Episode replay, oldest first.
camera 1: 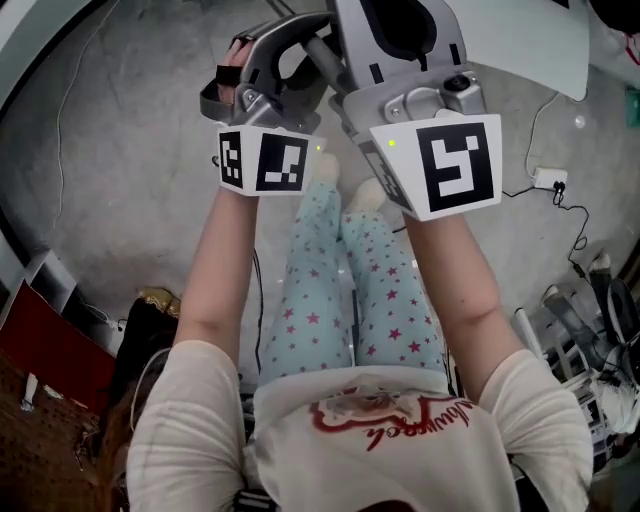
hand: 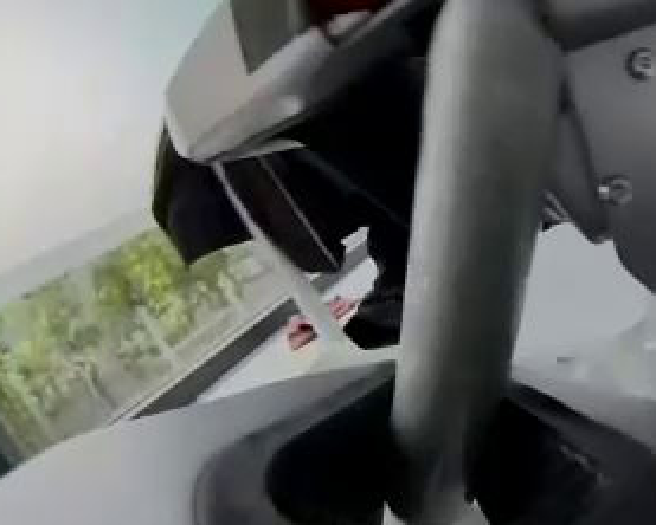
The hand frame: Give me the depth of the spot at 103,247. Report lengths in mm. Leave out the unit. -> 810
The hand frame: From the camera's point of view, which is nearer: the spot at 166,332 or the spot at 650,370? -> spot at 650,370
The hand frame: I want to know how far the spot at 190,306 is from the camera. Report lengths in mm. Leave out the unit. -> 972
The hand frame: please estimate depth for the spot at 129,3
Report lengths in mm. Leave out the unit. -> 867
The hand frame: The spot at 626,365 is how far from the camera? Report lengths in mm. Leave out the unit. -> 582
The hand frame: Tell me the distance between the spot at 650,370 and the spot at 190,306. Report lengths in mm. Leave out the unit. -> 1082
